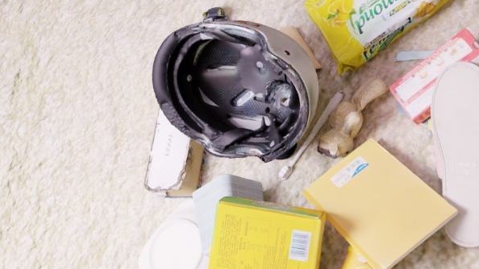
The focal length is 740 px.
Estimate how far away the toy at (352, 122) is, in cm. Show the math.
Edges: (374, 78), (327, 156)
Actual span across the line of sight ≈ 14.7 cm
Span in the image = √((374 − 327)² + (156 − 78)²) = 91 px
Distance from the camera = focal length × actual span / span in the image = 740 × 14.7 / 91 = 119.5 cm
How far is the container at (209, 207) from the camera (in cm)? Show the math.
Edges: (262, 185), (201, 246)
Actual span across the line of sight ≈ 13.9 cm
Span in the image = √((262 − 201)² + (246 − 185)²) = 86 px
Distance from the camera = focal length × actual span / span in the image = 740 × 13.9 / 86 = 119.6 cm
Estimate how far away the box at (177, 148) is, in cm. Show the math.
Edges: (162, 112), (149, 191)
Actual span across the line of sight ≈ 14.4 cm
Span in the image = √((162 − 149)² + (191 − 112)²) = 80 px
Distance from the camera = focal length × actual span / span in the image = 740 × 14.4 / 80 = 133.2 cm
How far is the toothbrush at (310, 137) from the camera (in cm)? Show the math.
Edges: (342, 91), (280, 179)
Actual span across the line of sight ≈ 18.0 cm
Span in the image = √((342 − 280)² + (179 − 91)²) = 108 px
Distance from the camera = focal length × actual span / span in the image = 740 × 18.0 / 108 = 123.3 cm
